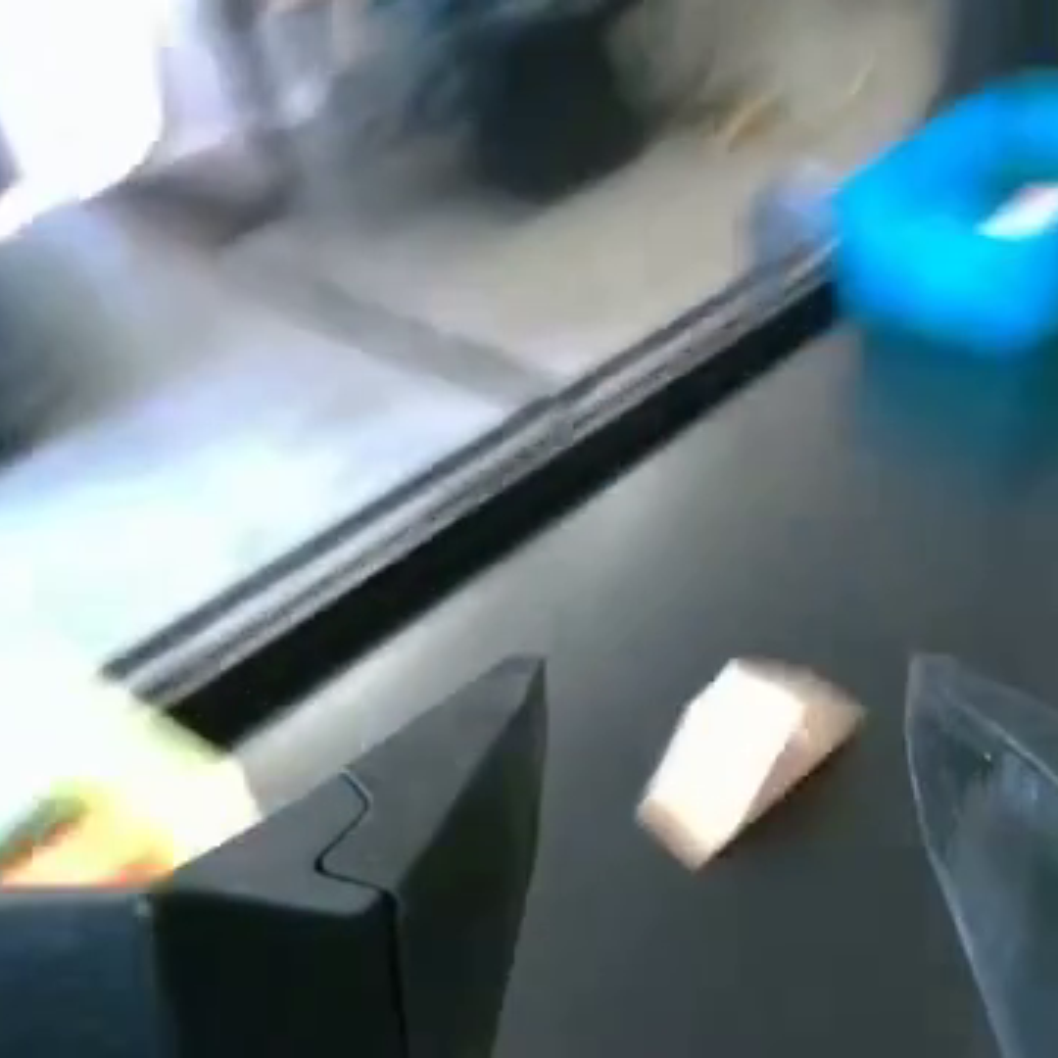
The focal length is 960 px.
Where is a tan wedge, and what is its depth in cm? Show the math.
Pixel: (745, 756)
Edges: (687, 702), (783, 797)
Apparent size = √((783 - 687)² + (797 - 702)²) = 135 px
True size ≈ 4.0 cm
Depth = focal length × true size / apparent size = 960 × 4.0 / 135 = 28.4 cm
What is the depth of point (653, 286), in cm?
278.7
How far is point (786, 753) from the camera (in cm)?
27.7
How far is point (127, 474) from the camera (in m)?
2.296
